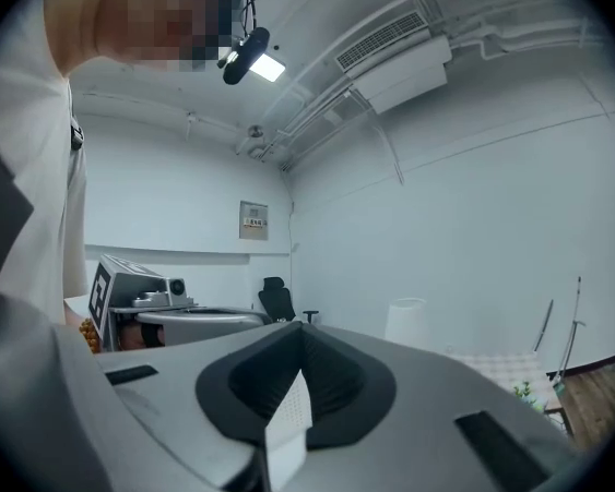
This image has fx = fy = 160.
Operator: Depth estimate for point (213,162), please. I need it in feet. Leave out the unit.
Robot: 6.3
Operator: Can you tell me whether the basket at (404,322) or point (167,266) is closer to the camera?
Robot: basket at (404,322)
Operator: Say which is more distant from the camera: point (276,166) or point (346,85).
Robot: point (276,166)
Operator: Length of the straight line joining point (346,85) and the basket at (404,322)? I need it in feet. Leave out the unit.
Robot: 6.9
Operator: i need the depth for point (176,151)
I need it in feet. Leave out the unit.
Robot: 5.1
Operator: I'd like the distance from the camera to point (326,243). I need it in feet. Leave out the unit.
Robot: 7.2
